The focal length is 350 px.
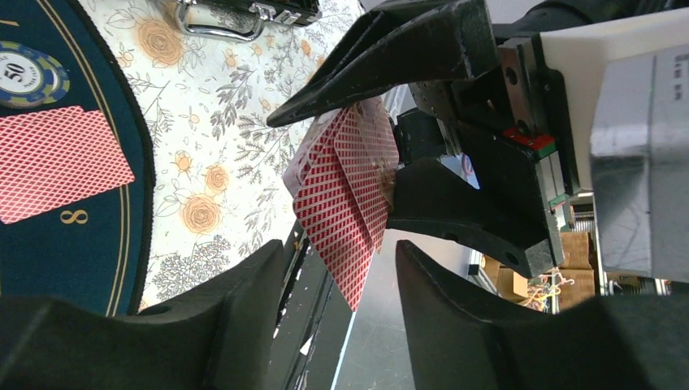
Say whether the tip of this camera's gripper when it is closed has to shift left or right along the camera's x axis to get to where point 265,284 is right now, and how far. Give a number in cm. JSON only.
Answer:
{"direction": "left", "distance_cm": 2.4}

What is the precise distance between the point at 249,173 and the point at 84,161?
0.160 m

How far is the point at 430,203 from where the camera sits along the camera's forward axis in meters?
0.182

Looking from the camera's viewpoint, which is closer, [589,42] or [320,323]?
[589,42]

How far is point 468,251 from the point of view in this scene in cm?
89.1

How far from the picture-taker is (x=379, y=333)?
1.808ft

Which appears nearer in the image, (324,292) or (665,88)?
(665,88)

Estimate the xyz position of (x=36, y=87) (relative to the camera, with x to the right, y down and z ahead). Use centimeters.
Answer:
(-21.3, -7.6, 23.7)

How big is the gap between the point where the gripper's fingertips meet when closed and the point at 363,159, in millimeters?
41

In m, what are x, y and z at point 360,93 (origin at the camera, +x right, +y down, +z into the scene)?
(0.006, -0.043, 0.145)

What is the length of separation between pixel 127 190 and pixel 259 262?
9.61 inches

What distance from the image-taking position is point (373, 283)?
55.4 centimetres

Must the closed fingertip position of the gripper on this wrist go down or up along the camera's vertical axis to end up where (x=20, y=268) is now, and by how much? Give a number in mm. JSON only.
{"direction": "down", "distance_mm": 29}

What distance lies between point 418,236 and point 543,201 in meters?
0.568

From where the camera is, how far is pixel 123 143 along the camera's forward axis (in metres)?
0.297

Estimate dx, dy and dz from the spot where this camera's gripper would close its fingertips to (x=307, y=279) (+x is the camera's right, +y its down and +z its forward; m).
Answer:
(-0.047, 0.085, 0.300)

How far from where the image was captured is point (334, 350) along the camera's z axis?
46.6 cm

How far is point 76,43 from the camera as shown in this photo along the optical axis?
0.913 ft

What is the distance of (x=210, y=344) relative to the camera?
0.224 feet

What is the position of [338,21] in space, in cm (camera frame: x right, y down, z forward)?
(-1.3, -29.1, 57.1)

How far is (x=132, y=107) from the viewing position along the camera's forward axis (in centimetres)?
30.6

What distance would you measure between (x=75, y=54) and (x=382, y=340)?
0.516 m

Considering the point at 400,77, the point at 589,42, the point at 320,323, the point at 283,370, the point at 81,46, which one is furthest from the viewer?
the point at 320,323

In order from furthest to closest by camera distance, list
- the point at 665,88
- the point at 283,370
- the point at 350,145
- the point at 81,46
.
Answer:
1. the point at 283,370
2. the point at 81,46
3. the point at 350,145
4. the point at 665,88

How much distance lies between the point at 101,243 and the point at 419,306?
0.902 feet

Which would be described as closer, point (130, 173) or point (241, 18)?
point (130, 173)

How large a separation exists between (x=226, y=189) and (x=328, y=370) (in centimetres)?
26.7
